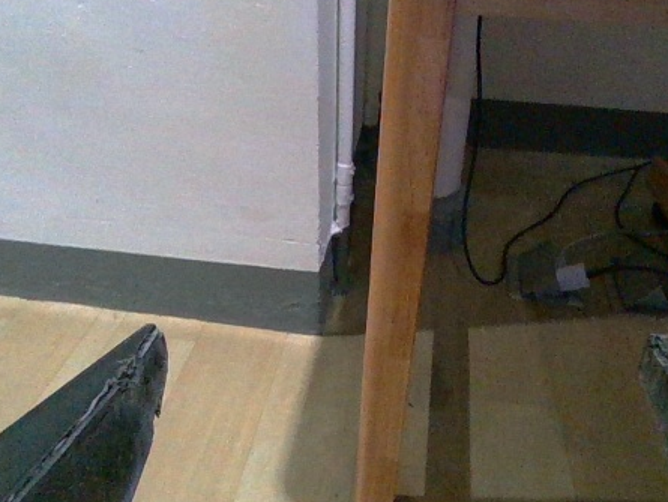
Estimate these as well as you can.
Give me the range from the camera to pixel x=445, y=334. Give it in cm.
about 88.3 centimetres
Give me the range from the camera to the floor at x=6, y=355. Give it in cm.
about 84.7 centimetres
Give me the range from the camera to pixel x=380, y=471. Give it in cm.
about 54.8 centimetres
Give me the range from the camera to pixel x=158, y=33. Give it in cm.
about 65.4 centimetres
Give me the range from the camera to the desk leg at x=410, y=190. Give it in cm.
about 38.6 centimetres
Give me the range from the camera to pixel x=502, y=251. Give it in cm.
about 105.5 centimetres
